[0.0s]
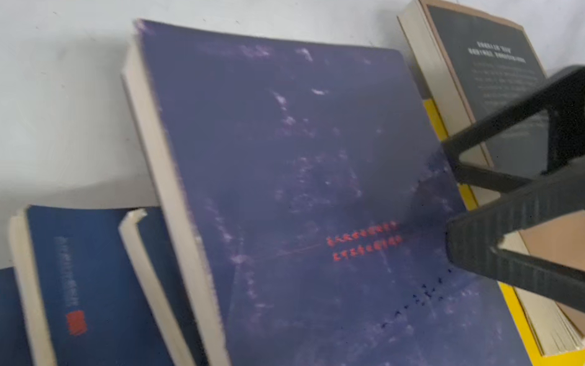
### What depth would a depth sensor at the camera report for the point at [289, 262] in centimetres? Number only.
14.5

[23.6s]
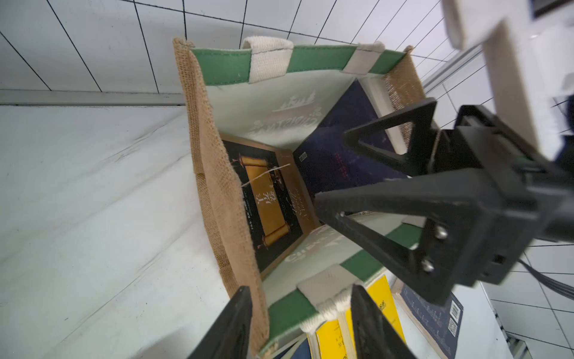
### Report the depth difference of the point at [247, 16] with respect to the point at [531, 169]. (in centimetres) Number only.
21.4

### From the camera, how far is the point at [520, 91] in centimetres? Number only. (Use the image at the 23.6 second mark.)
8.9

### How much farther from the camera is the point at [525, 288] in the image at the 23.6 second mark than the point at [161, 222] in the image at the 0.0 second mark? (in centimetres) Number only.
38.1

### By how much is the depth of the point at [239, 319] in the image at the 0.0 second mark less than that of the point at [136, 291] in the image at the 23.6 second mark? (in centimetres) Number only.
13.3

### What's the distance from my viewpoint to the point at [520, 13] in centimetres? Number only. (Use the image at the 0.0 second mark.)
39.3

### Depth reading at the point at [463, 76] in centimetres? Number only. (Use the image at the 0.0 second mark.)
25.9

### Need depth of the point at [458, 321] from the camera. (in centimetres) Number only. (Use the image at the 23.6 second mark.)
45.6

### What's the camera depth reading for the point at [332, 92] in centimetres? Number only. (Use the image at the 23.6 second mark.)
25.3

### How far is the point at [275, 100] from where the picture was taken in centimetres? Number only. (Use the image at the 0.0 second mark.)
17.1

